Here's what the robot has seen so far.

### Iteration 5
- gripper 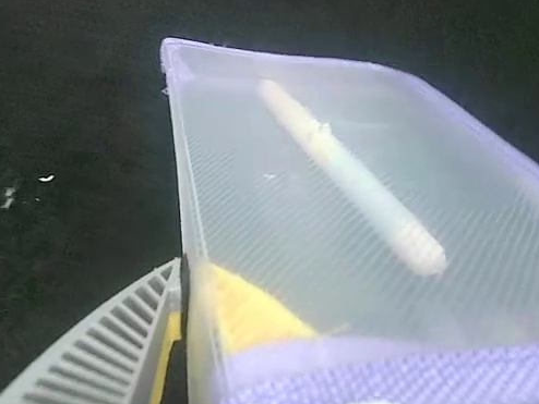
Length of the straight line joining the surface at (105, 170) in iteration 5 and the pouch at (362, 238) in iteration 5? approx. 13.2 centimeters

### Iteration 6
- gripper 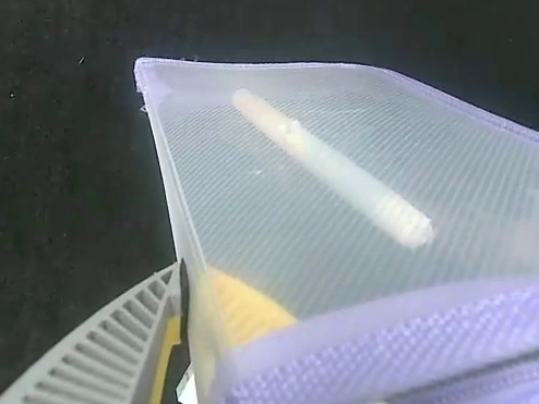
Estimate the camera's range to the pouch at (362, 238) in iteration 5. approx. 22.9 centimeters
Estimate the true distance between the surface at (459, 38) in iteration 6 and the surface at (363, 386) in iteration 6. approx. 25.3 centimeters
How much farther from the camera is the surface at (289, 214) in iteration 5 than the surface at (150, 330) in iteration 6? 12.6 centimeters
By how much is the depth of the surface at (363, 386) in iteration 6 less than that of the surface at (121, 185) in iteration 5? 15.9 centimeters
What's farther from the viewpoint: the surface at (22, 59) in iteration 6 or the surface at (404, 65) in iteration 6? the surface at (404, 65) in iteration 6
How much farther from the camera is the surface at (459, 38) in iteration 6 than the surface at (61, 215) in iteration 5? 4.7 centimeters
